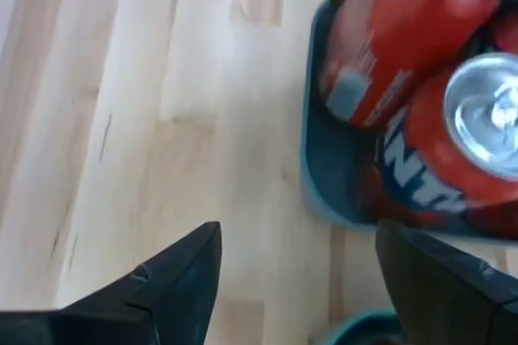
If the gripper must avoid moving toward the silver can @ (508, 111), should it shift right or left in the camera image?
Left
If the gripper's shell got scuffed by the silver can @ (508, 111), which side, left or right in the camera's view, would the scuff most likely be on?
Right
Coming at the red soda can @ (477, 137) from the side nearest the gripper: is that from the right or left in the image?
Left
